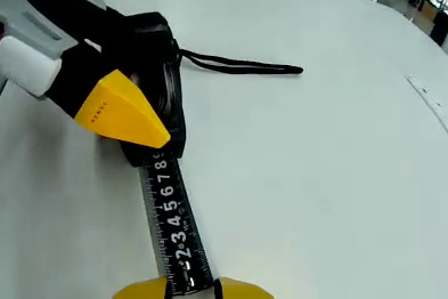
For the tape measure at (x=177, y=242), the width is 1 in.
